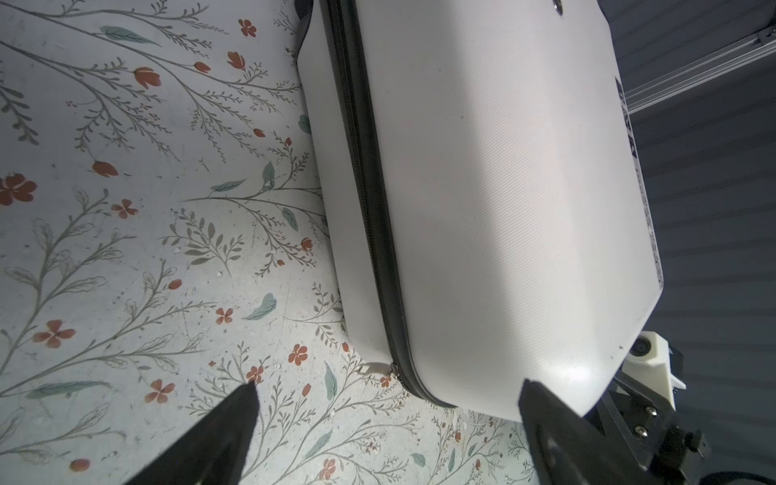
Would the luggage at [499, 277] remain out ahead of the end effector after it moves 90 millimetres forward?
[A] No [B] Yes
A
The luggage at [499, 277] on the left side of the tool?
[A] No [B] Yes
A
